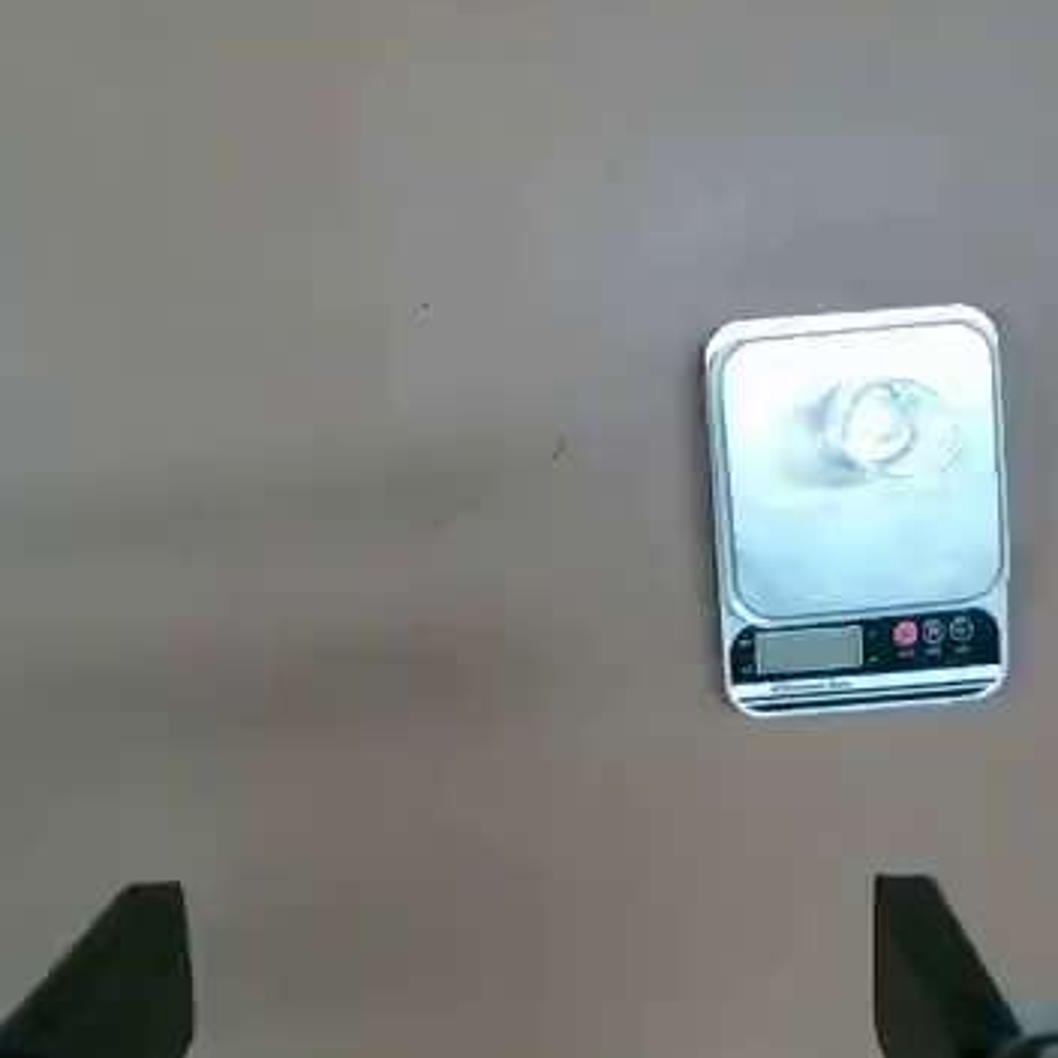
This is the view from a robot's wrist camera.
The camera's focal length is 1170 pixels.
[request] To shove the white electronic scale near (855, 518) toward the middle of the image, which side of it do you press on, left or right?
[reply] right
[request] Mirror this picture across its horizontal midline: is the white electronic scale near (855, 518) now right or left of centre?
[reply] right
